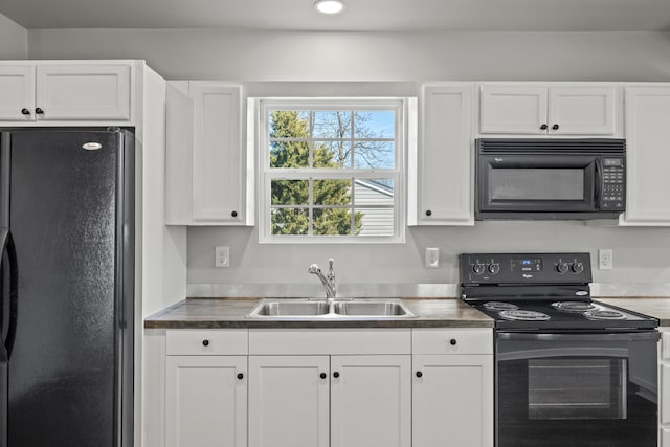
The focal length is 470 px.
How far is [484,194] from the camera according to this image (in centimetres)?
243

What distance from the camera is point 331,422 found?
6.91 ft

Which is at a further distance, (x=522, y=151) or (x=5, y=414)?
(x=522, y=151)

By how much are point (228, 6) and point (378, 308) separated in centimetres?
183

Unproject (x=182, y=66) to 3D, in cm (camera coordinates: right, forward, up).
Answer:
(-91, 279, 94)

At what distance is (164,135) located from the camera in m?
2.44

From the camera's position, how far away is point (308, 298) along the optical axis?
272cm

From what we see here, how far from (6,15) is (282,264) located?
206cm

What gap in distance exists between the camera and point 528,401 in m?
2.07

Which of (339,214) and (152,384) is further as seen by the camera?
(339,214)

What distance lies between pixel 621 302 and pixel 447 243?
1.02 m

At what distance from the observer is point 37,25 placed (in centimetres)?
272

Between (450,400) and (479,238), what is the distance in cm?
102

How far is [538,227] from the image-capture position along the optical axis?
277 centimetres

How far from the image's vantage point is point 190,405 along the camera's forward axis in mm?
2121

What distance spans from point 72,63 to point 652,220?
3.00 m

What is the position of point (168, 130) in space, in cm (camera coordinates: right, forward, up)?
(-87, 244, 49)

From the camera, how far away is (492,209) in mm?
2436

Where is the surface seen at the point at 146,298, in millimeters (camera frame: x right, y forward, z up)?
(-865, 2141, -345)

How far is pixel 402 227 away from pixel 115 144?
160 centimetres

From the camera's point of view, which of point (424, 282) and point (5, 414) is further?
point (424, 282)
